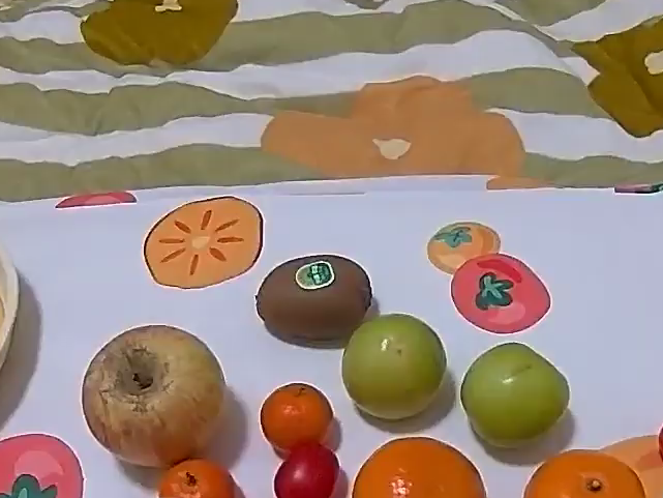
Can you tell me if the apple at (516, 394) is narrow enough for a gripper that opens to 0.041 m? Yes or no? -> No.
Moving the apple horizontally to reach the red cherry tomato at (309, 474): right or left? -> Left.
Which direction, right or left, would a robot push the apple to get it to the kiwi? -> Left.
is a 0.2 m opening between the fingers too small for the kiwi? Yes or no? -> No.
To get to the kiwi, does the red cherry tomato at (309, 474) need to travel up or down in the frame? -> Up.
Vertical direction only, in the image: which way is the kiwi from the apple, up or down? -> Up.
